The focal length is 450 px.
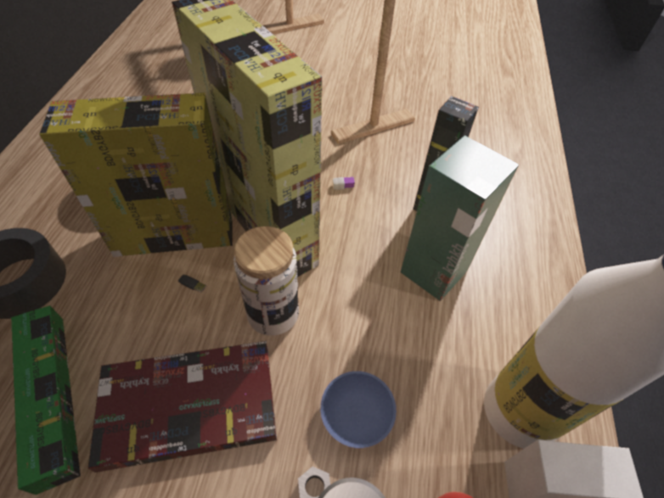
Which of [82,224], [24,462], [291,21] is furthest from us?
[291,21]

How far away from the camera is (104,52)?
3.141 feet

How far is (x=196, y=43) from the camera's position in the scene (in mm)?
476

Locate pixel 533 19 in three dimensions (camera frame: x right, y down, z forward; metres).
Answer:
(0.490, -0.557, 1.101)

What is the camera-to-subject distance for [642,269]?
316mm

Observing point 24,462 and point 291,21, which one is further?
point 291,21

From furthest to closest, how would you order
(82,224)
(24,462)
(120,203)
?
1. (82,224)
2. (120,203)
3. (24,462)

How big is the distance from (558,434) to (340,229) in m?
0.383

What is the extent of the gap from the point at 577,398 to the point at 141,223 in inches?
20.94

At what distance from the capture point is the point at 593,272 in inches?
14.33

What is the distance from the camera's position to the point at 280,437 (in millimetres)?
508

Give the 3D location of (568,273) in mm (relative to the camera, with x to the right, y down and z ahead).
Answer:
(341, 35, 654)

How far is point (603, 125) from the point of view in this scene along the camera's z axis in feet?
7.012

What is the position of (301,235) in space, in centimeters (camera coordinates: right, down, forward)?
(-3.8, -1.7, 56.8)

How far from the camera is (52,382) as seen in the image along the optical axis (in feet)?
1.639

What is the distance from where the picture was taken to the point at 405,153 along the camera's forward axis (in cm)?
79.7

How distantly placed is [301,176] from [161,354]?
0.284 meters

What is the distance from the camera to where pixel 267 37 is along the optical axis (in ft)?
1.455

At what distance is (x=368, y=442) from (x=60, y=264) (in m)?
0.465

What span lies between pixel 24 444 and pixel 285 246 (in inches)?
13.04

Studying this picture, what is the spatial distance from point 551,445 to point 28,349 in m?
0.564

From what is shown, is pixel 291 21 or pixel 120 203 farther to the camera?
pixel 291 21
